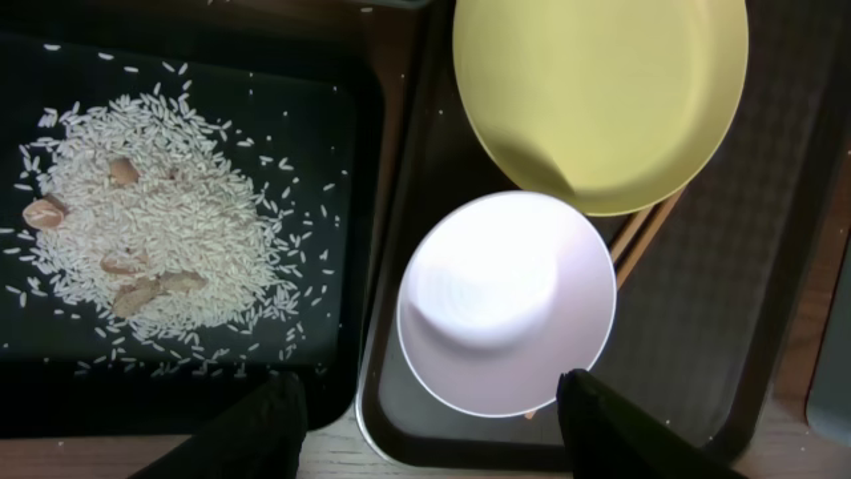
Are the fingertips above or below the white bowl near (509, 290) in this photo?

In the photo, the fingertips are below the white bowl near (509, 290).

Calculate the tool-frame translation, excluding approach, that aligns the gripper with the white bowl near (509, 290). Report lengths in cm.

In the gripper frame, pointing the fingers straight at the white bowl near (509, 290) calls for a shift of 5.0 centimetres right and 7.3 centimetres down.

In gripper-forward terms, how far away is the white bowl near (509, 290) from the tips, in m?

Close to 0.155 metres.

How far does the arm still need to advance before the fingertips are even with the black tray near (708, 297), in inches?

7.4 inches forward.

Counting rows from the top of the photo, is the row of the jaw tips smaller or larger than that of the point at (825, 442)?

The row number is smaller for the jaw tips.

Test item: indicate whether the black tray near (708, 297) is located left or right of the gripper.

Looks like right.

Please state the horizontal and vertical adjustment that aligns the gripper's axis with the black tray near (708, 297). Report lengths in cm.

The gripper should go 20.0 centimetres right and 9.9 centimetres down.

